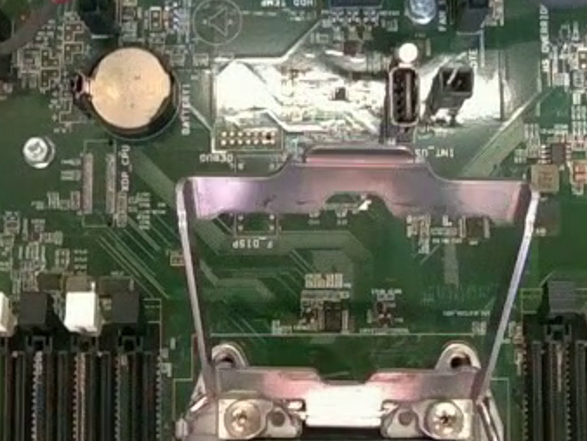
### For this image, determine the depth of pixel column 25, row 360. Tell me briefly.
Depth: 161 millimetres.

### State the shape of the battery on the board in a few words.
Round, like a disc.

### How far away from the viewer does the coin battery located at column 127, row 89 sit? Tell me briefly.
That's 168 millimetres.

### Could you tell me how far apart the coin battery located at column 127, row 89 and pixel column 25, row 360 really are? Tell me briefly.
Close to 69 millimetres.

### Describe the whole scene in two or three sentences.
A green circuit board with white printed labels fills the view, seen from above. A shiny metal frame stands open over the middle, with screws along its lower part. Dark slots line the lower left and right sides, and a round battery sits near the upper left.

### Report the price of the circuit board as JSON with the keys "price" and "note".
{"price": null, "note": "The price can't be told from the photo."}

